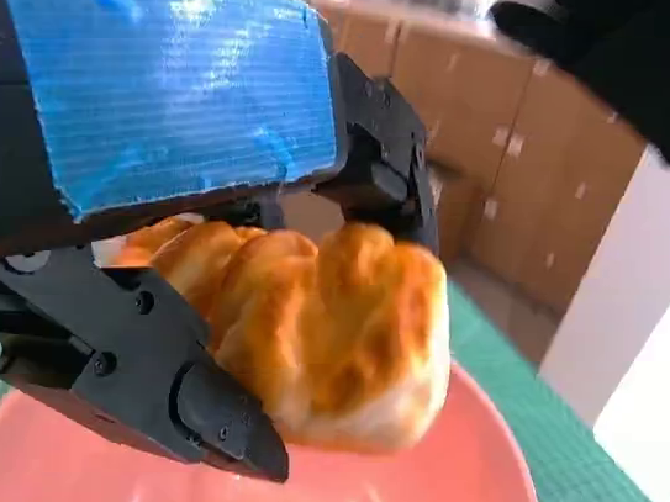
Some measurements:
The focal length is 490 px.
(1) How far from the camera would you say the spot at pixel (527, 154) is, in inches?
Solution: approximately 65 inches
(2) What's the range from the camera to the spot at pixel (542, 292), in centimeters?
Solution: approximately 169 centimeters
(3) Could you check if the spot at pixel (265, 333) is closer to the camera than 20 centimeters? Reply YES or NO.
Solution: YES
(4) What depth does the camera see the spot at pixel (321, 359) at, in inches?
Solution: approximately 5 inches
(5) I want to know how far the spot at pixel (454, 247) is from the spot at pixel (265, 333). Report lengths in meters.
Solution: approximately 1.84 meters
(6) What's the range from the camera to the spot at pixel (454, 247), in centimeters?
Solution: approximately 189 centimeters
